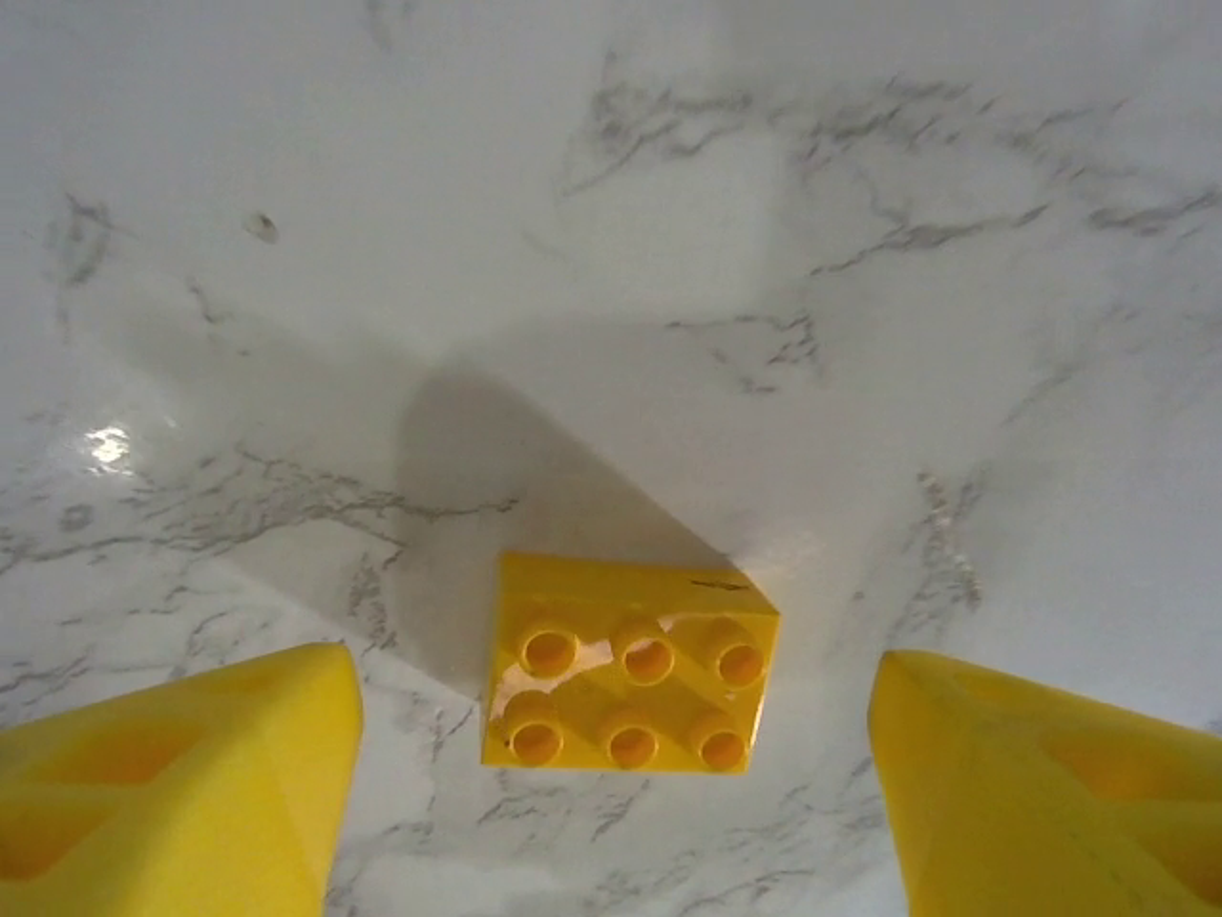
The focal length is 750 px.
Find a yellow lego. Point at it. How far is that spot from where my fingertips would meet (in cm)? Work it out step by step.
Where the fingertips would meet: at (616, 688), depth ≈ 9.5 cm
Yellow lego: at (631, 667), depth ≈ 12.2 cm
Forward = object depth - fingertip depth = 12.2 - 9.5 = 2.7 cm
Right of the fingertips ≈ 0.3 cm
Down from the fingertips ≈ 0.5 cm
Straight-line distance = √(forward² + right² + down²) = √(2.7² + 0.3² + 0.5²) = 2.8 cm
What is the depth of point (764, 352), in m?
0.136
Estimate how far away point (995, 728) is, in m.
0.070
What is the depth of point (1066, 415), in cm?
15.0
